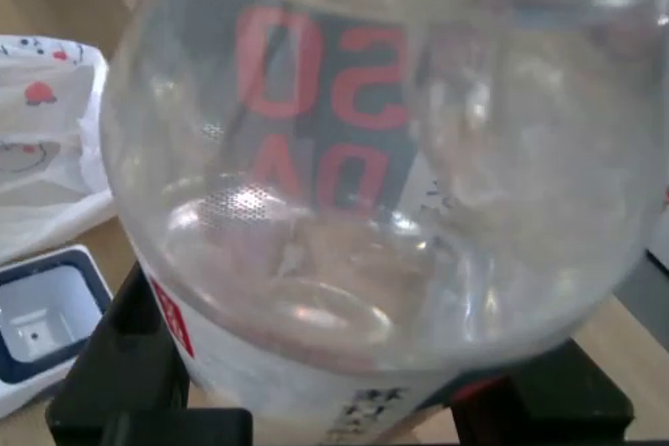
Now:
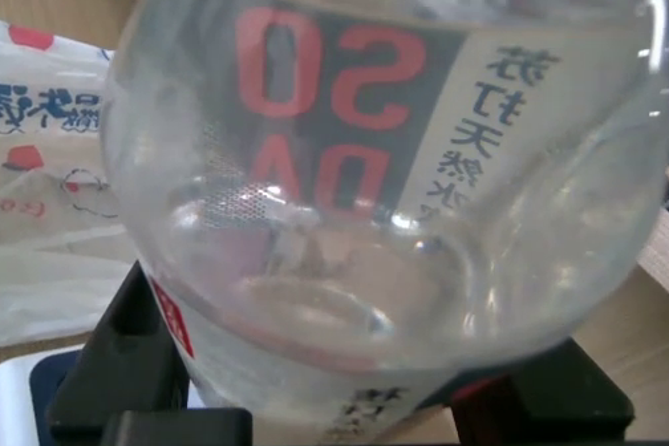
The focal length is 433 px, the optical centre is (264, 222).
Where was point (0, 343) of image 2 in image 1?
out of view
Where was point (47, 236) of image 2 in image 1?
out of view
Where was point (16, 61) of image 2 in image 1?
out of view
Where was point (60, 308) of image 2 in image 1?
out of view
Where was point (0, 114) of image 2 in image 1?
out of view
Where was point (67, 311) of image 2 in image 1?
out of view
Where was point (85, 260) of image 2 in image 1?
[0, 210]
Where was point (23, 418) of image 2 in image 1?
out of view
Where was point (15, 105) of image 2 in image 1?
out of view
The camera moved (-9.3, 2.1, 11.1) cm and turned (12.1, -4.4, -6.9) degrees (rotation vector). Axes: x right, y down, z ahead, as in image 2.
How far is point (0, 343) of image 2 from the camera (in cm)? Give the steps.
Match in image 1: out of view, so can't triangulate
Estimated depth ≈ 22.6 cm
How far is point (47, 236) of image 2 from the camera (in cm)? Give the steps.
Match in image 1: out of view, so can't triangulate
Estimated depth ≈ 31.8 cm
